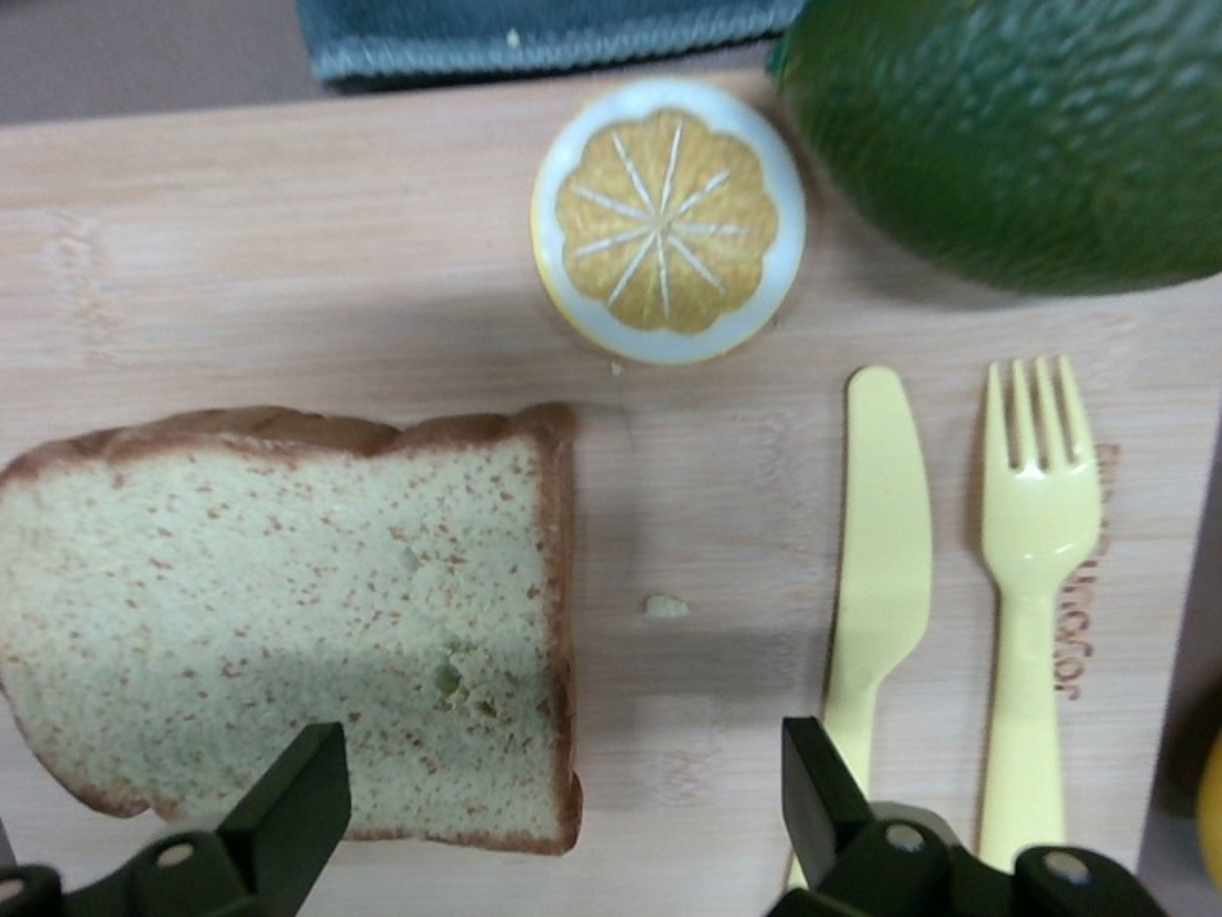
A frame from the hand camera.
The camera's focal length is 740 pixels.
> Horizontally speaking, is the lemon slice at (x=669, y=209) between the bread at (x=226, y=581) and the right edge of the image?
yes
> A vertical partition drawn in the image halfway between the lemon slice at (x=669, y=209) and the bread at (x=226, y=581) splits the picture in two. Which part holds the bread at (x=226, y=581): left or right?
left
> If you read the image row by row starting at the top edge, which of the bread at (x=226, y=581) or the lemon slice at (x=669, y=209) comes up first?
the lemon slice
